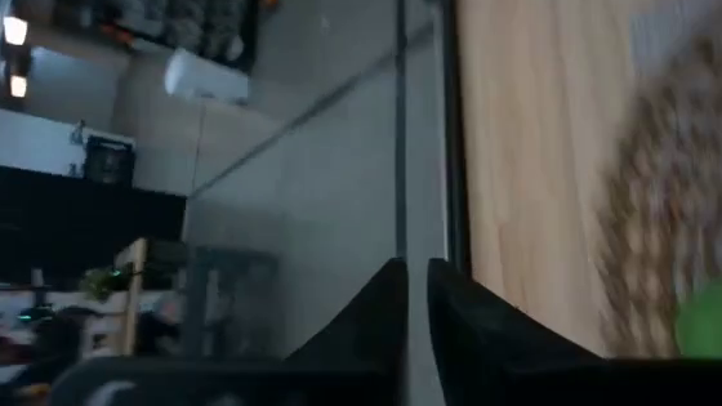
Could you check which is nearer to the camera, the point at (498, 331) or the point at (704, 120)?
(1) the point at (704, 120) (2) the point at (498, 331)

(2) the point at (498, 331)

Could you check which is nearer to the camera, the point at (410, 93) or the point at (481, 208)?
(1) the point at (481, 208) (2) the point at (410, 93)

(1) the point at (481, 208)

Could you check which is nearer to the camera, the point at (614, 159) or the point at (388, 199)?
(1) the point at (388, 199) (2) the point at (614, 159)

(2) the point at (614, 159)

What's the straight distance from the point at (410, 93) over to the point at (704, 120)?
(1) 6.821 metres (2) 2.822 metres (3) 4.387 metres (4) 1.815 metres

(4) 1.815 metres

